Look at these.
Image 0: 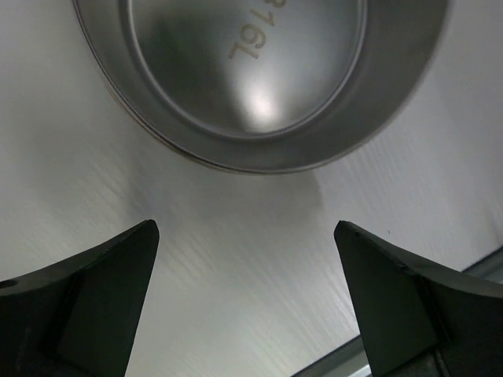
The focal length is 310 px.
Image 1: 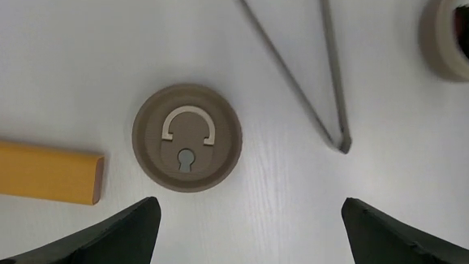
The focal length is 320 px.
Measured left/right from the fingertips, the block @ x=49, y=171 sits 20.4 centimetres to the left.
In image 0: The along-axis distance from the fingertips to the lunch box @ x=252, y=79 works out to 4.7 centimetres.
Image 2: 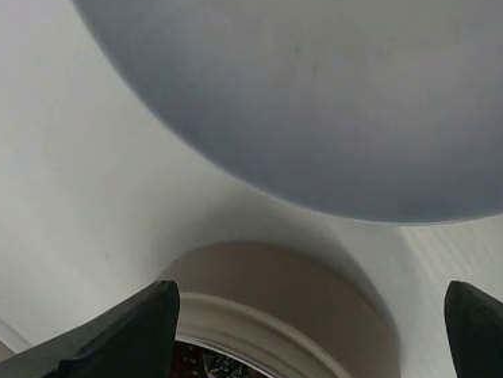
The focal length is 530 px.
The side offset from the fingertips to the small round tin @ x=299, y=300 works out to 0.4 centimetres to the left.
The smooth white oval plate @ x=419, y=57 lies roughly 7.0 centimetres from the fingertips.
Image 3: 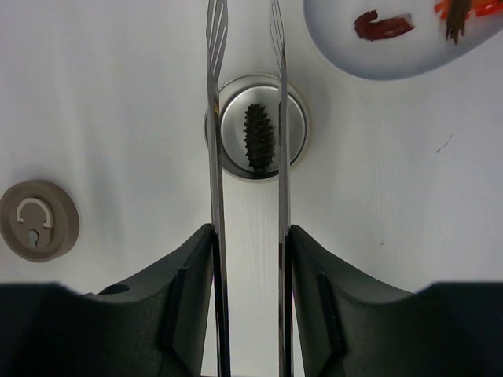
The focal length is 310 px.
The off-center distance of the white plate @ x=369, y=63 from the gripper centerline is 12.3 centimetres to the right.
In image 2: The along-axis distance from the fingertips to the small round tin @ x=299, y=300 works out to 1.6 centimetres.
